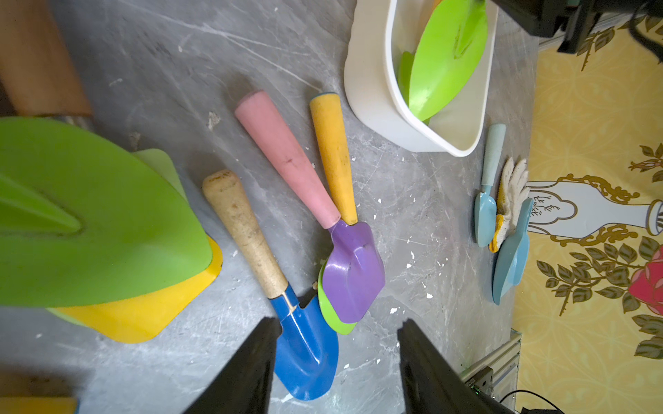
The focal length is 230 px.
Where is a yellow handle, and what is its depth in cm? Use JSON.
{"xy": [325, 104], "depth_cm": 18.0}
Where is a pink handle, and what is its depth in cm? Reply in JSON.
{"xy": [256, 112], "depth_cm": 14.7}
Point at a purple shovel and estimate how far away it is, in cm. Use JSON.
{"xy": [353, 278], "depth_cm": 19.5}
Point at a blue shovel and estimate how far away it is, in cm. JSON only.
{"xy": [307, 342], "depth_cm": 19.6}
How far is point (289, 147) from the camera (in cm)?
15.7
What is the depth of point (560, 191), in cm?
56.8
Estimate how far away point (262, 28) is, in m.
0.170
